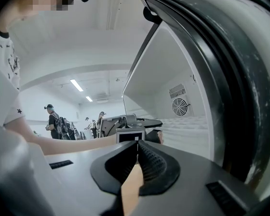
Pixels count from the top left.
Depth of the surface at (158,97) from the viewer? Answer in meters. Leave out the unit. 0.418
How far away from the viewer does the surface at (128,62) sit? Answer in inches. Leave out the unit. 54.0
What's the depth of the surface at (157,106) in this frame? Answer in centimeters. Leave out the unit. 43.3
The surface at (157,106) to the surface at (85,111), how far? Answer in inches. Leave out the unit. 190.7
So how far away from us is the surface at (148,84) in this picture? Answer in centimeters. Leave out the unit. 31.6
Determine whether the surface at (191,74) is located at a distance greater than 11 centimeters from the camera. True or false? True
